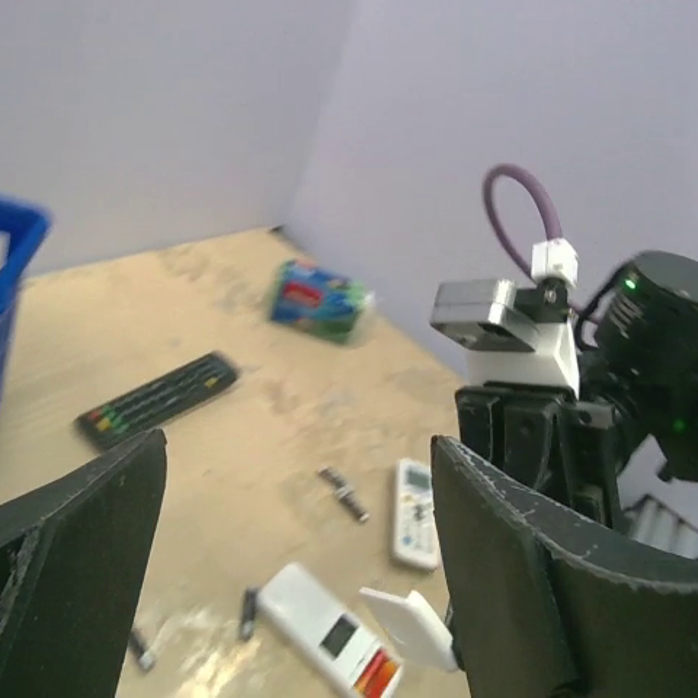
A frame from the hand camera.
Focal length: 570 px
The longest measurement of the long black remote is around 7.1 in.
The distance between the camera and the long black remote comes out to 23.0 in.
Measured from the camera, the remote control located at x=416, y=548 is 22.1 in away.
